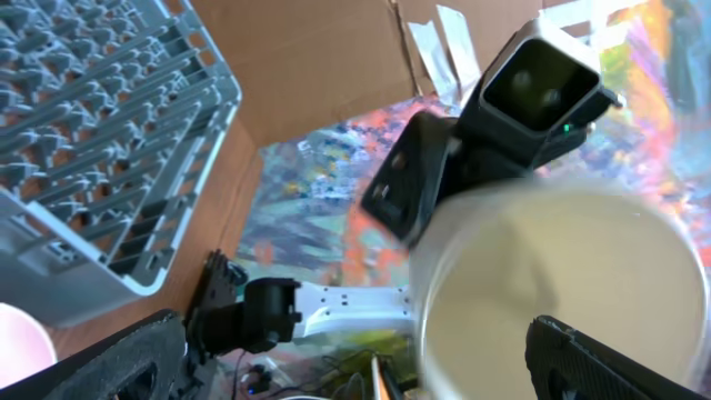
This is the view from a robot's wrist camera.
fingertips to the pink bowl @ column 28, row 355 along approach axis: 13 cm.
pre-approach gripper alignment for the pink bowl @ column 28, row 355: Left by 27 cm and down by 17 cm.
